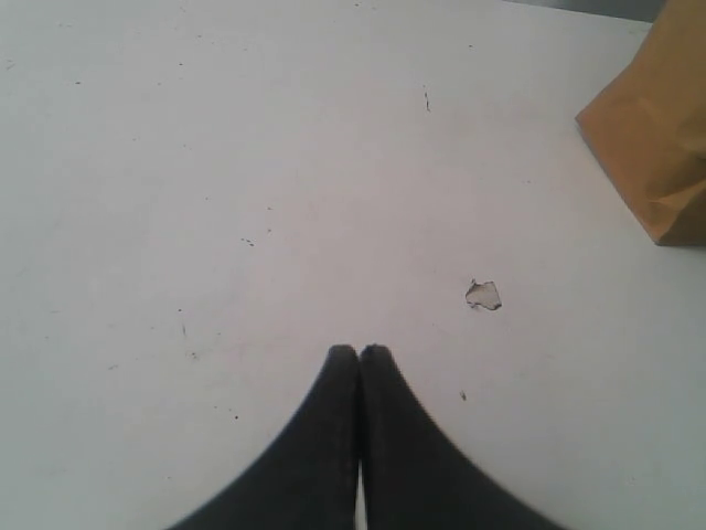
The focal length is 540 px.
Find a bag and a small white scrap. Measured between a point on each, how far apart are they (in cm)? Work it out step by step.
Bag: at (643, 127), depth ~ 36.5 cm
Small white scrap: at (481, 295), depth ~ 31.5 cm
Gap across the image ~ 16.0 cm
Depth gap = 36.5 - 31.5 = 5.0 cm
Total distance = sqrt(gap across the image**2 + depth gap**2) = sqrt(16.0**2 + 5.0**2) = 16.8 cm
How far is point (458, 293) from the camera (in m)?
0.31
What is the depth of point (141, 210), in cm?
32.8
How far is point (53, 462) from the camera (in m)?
0.22
